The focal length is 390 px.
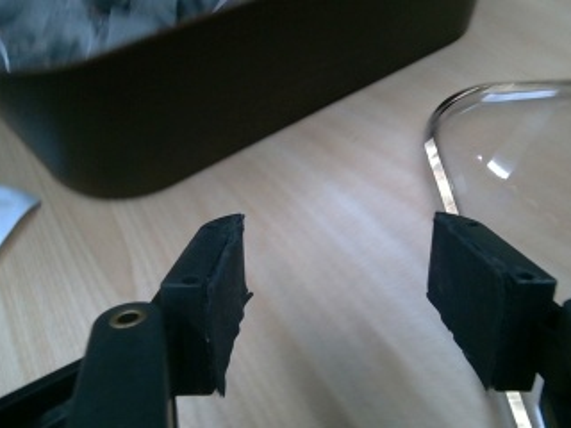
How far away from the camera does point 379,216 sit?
5.95 inches

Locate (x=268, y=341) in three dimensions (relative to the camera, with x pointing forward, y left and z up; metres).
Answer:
(0.127, 0.005, -0.042)

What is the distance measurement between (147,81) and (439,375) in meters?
0.131

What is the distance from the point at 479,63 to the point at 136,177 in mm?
181

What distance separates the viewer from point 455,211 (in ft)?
0.489

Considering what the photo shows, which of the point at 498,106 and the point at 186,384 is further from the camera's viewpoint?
the point at 498,106

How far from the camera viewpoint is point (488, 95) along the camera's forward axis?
18.6cm

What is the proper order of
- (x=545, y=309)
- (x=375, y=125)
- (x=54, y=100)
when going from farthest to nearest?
1. (x=375, y=125)
2. (x=54, y=100)
3. (x=545, y=309)

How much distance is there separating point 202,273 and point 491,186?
135mm

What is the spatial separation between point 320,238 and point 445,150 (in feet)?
0.233

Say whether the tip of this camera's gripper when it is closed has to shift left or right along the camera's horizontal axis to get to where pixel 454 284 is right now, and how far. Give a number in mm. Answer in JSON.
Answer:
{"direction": "right", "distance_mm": 20}

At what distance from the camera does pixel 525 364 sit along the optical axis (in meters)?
0.062

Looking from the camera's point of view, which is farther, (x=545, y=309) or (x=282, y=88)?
(x=282, y=88)

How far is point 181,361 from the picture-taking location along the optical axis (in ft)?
0.211

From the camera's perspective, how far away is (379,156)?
169 millimetres

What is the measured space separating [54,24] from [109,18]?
0.019 meters

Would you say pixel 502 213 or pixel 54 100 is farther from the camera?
pixel 502 213

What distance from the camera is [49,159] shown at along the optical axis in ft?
0.496

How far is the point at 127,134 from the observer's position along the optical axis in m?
0.139

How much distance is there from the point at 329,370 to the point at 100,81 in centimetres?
11.4

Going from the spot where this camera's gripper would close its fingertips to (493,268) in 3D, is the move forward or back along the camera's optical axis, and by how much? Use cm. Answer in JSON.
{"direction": "back", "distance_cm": 4.7}

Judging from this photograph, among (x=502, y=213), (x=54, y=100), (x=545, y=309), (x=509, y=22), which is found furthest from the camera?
(x=509, y=22)

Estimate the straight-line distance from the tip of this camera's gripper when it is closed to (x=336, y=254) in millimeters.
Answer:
33

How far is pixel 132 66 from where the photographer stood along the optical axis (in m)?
0.122

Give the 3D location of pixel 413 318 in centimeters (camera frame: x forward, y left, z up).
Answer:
(12.8, -4.3, -3.5)

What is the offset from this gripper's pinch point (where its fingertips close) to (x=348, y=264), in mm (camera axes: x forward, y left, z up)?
(29, -9, -12)

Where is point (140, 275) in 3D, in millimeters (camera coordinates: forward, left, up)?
(145, 53, -23)
